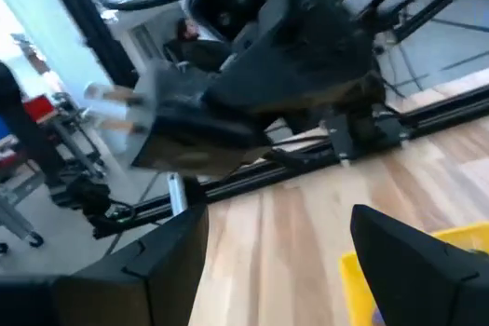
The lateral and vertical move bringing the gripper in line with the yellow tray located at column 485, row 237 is 211 millimetres to the right and 109 millimetres down.
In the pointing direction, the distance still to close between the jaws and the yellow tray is 148 millimetres.
